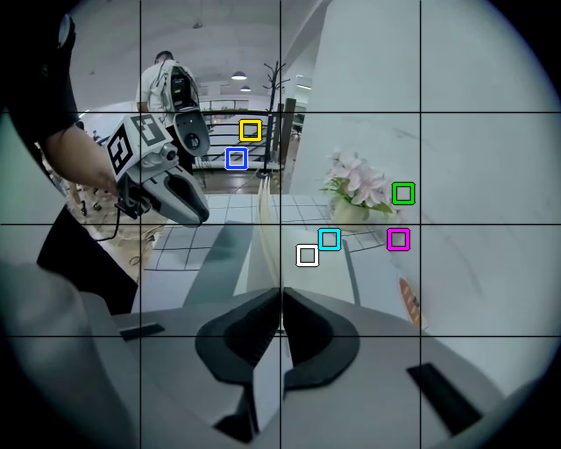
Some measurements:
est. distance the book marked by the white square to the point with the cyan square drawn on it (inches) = 3.3
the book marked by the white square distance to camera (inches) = 10.9
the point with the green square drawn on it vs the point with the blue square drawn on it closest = point with the green square drawn on it
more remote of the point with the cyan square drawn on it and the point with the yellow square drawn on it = point with the yellow square drawn on it
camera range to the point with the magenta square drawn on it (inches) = 11.9
